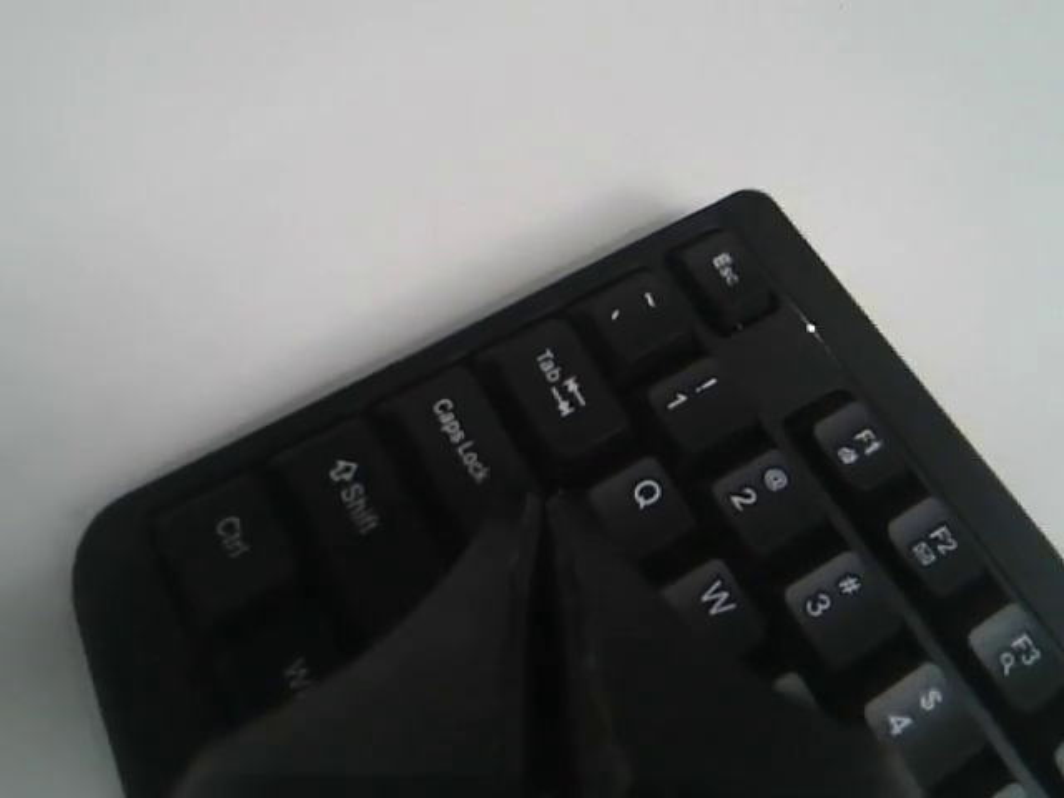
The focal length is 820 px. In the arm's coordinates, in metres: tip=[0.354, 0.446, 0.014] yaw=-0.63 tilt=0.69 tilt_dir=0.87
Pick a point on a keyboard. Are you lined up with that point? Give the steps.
Keyboard: at (695, 383)
Going straight down, the gripper lands at: (529, 605)
Offset right in the image ≈ 0.027 m
Offset up in the image ≈ 0.036 m
Image right, in the arm's axes = (cos(yaw), sin(yaw)) = (cos(-0.63), sin(-0.63)) = (0.808, -0.589)
Image up, in the arm's axes = (-sin(yaw), cos(yaw)) = (0.589, 0.808)
Move = offset right * image right + offset up * image up = 0.027 * (0.808, -0.589) + 0.036 * (0.589, 0.808) = (0.043, 0.013) m
Target = tip + move = (0.354, 0.446) + (0.043, 0.013) = (0.397, 0.459) m
Distance to move = sqrt(0.043^2 + 0.013^2) = 0.045 m
Lined up (within 0.02 m)? 0.045 >= 0.02, so no
